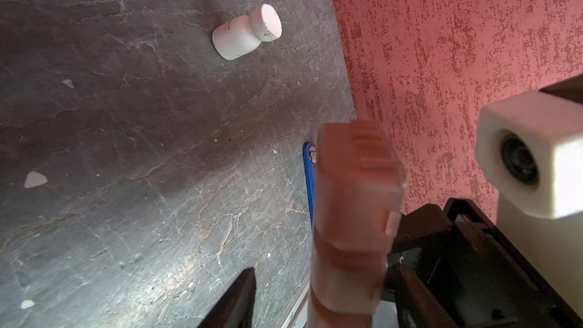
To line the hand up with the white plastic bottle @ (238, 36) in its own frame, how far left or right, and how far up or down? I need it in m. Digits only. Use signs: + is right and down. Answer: [-0.088, -0.073]
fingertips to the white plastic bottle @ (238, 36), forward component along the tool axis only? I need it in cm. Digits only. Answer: 20.8
